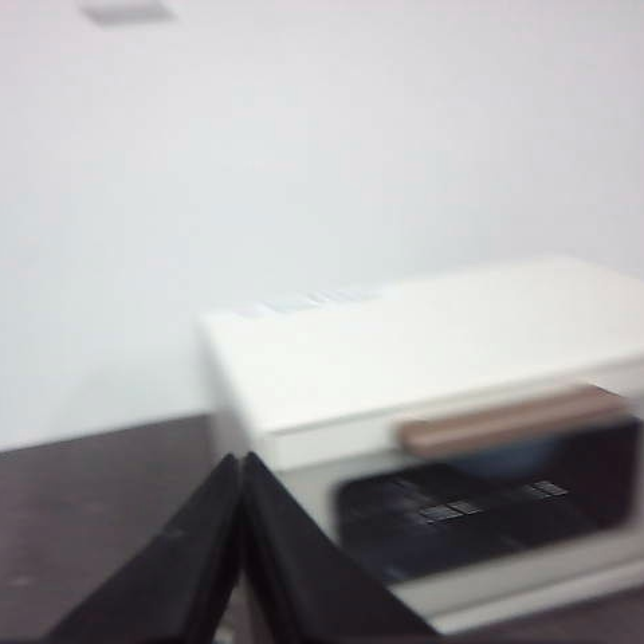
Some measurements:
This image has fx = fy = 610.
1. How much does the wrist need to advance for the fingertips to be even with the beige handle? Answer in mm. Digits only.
205
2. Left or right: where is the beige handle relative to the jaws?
right
